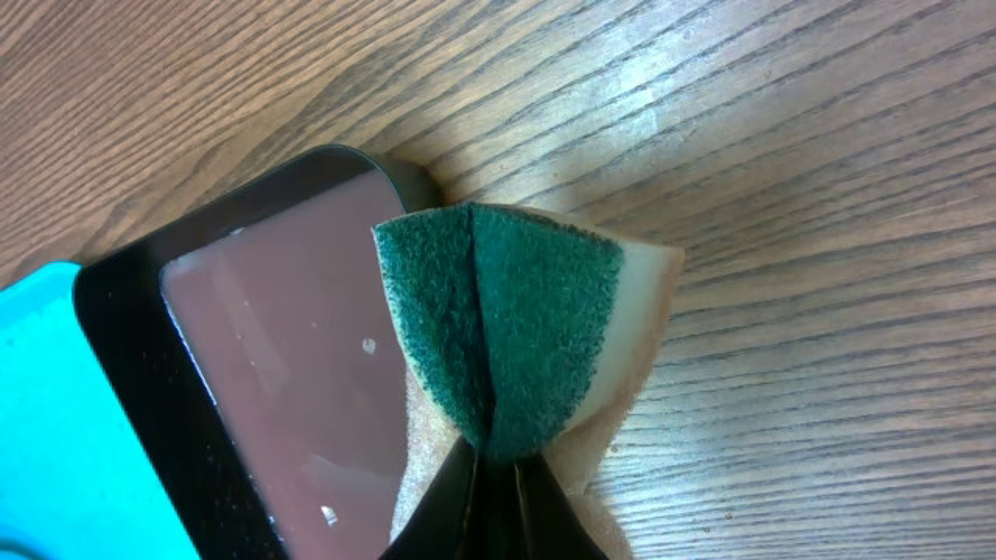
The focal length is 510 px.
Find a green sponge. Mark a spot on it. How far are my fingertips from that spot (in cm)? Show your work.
Where the fingertips would meet: pixel (492, 463), depth ≈ 9.5 cm
Green sponge: pixel (506, 302), depth ≈ 8.4 cm
Ahead = object depth - fingertip depth = 8.4 - 9.5 = -1.1 cm
Right of the fingertips ≈ 0.2 cm
Down from the fingertips ≈ -3.1 cm
Distance = √(ahead² + right² + down²) = √((-1.1)² + 0.2² + (-3.1)²) = 3.3 cm
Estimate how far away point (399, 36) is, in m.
0.189
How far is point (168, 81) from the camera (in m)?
0.232
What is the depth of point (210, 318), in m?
0.257
